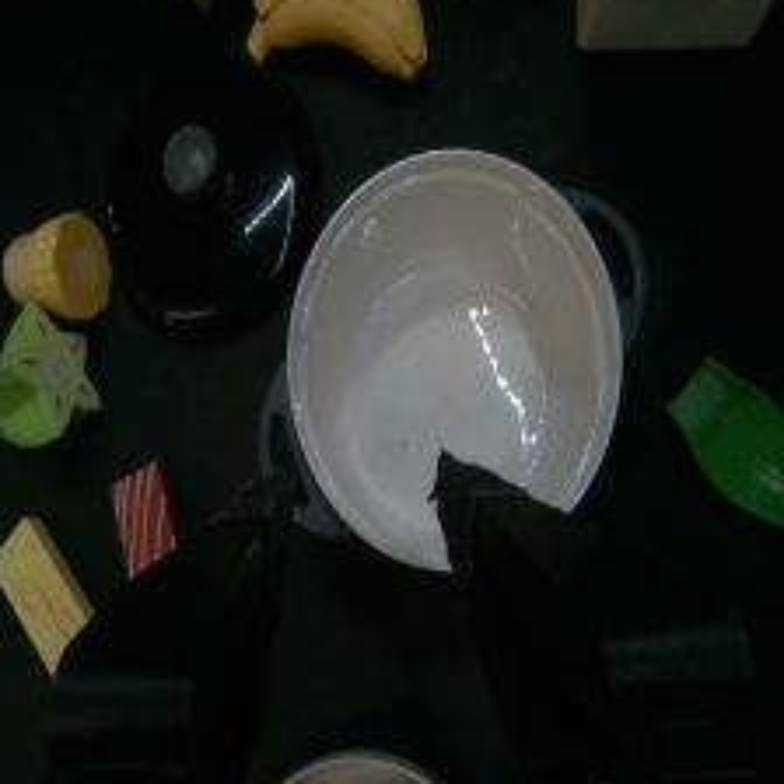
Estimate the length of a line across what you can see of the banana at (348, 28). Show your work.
True size ≈ 8.9 cm
Endpoints: (253, 28), (425, 28)
Size in the image = 425 − 253 = 172 px
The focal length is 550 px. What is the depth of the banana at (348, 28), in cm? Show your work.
Distance = focal length × true size ÷ size in the image = 550 × 8.9 ÷ 172 = 28.5 cm
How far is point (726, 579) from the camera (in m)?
0.226
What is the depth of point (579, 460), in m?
0.194
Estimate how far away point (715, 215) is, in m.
0.252
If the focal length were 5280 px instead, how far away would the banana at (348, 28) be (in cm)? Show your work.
Distance = focal length × true size ÷ size in the image = 5280 × 8.9 ÷ 172 = 273.2 cm
